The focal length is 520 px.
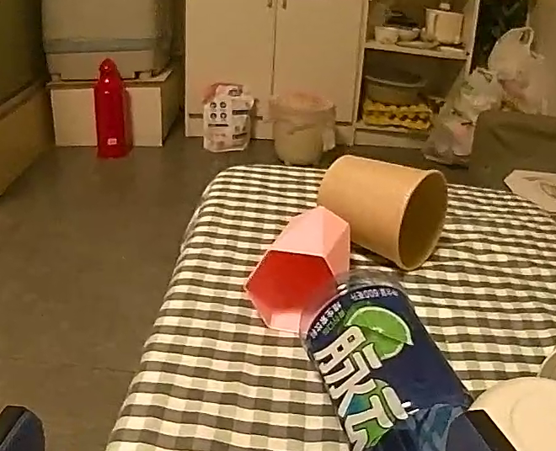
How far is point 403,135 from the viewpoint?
2.182 m

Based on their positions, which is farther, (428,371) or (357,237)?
(357,237)

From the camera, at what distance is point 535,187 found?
1.141m

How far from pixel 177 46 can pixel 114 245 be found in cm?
109.8

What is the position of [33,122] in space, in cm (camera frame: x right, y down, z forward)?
(-94.9, -42.1, 184.9)

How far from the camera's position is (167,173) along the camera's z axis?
1849 mm

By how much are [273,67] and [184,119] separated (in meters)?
0.475

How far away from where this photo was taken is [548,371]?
0.275 m

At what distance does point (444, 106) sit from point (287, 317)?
2095 mm

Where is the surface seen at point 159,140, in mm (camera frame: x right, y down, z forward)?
(-479, -354, 2066)

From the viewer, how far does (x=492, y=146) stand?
3.989ft

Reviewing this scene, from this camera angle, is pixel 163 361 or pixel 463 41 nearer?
pixel 163 361

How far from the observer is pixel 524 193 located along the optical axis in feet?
3.633

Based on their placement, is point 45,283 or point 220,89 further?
point 220,89

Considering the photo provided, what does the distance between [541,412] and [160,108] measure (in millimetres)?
1990

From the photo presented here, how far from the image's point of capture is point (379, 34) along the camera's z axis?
207.8cm

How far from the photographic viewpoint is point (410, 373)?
0.766ft
